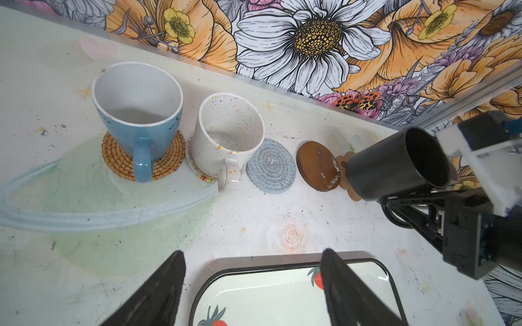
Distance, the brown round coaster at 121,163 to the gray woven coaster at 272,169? About 9.3 inches, straight-line.
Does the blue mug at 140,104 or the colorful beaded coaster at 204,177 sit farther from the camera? It would be the colorful beaded coaster.
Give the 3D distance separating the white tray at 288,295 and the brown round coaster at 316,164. roughly 9.2 inches
